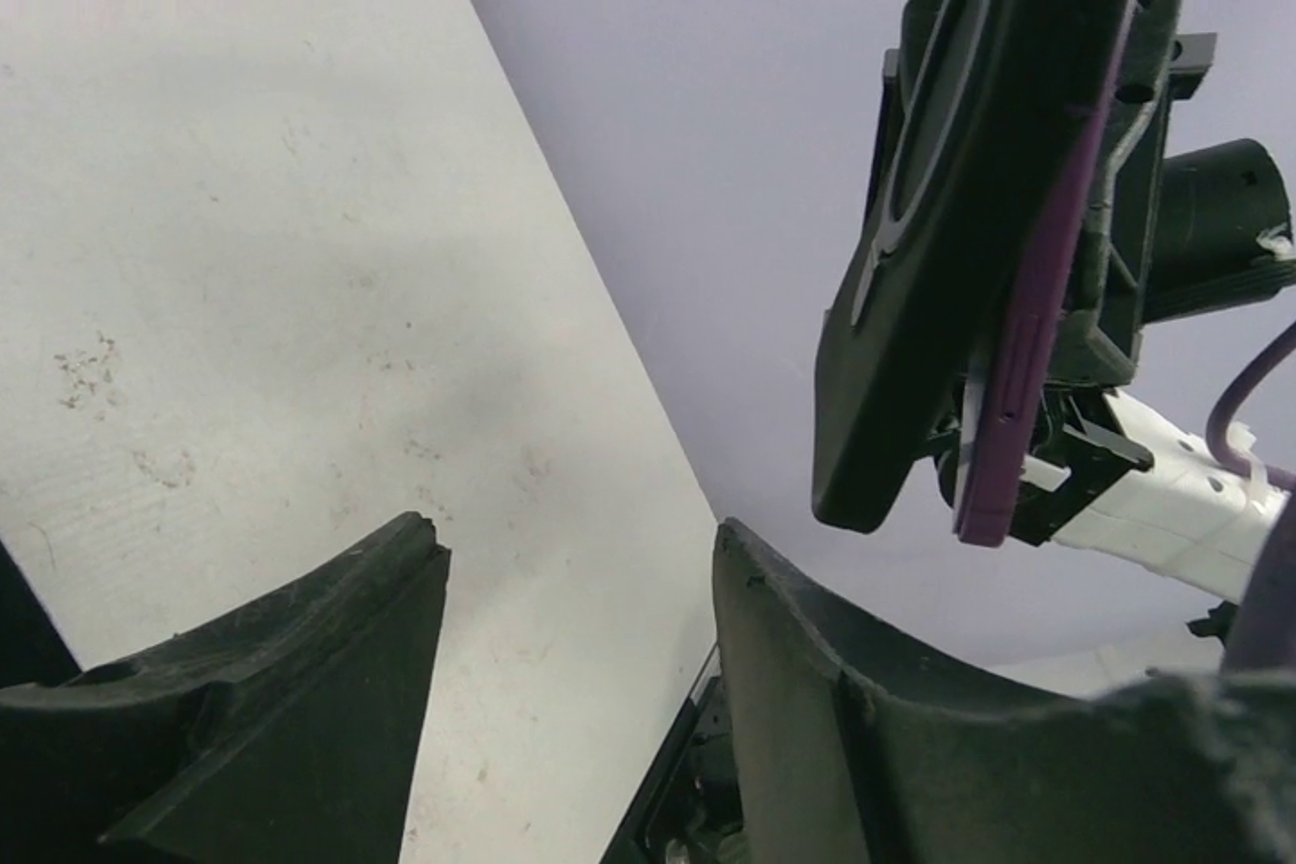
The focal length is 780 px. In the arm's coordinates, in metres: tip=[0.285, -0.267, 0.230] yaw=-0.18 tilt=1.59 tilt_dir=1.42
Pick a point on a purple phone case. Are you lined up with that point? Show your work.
Purple phone case: at (1008, 369)
Where the gripper would land if lowered straight down: (572, 529)
Error right in the picture ≈ 0.004 m
Error up in the picture ≈ 0.002 m
Picture right, in the arm's axes = (cos(yaw), sin(yaw)) = (cos(-0.18), sin(-0.18)) = (0.984, -0.179)
Picture up, in the arm's axes = (-sin(yaw), cos(yaw)) = (0.179, 0.984)
Move = error right × picture right + error up × picture up = 0.004 × (0.984, -0.179) + 0.002 × (0.179, 0.984) = (0.004, 0.001) m
Target = tip + move = (0.285, -0.267) + (0.004, 0.001) = (0.289, -0.266) m
Length of the move = √(0.004² + 0.001²) = 0.004 m
Lined up (within 0.02 m)? 0.004 < 0.02, so yes
